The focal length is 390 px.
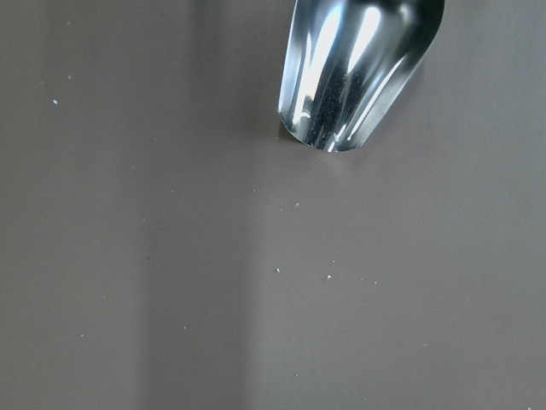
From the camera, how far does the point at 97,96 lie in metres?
0.316

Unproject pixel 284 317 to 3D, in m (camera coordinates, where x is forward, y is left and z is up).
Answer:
(0.318, -0.008, -0.092)

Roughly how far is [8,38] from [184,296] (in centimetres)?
25.4

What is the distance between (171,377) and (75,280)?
0.114 meters

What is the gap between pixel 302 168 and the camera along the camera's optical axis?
30.9cm

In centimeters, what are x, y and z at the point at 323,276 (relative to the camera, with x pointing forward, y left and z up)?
(31.4, -3.9, -5.8)

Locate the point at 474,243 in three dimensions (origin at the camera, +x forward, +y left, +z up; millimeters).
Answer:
(303, -154, -31)

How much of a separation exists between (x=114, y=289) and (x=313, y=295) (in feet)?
0.538

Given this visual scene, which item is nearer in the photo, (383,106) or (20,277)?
(383,106)

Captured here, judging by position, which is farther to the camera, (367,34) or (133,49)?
(133,49)

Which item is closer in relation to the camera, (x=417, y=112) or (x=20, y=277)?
(x=417, y=112)

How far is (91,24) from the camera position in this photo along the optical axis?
31.2 cm

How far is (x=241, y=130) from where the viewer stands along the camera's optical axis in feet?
1.017

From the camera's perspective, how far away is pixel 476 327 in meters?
0.308

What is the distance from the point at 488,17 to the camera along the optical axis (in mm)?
291

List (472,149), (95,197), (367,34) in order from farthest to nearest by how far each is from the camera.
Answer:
(95,197) > (472,149) > (367,34)

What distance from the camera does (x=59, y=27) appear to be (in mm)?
314

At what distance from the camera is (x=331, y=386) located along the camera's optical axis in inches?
12.60

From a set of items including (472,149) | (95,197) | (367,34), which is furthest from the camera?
(95,197)

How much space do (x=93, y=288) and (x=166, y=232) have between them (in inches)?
3.11

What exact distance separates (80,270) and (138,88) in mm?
157

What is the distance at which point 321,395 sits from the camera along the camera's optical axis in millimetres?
321
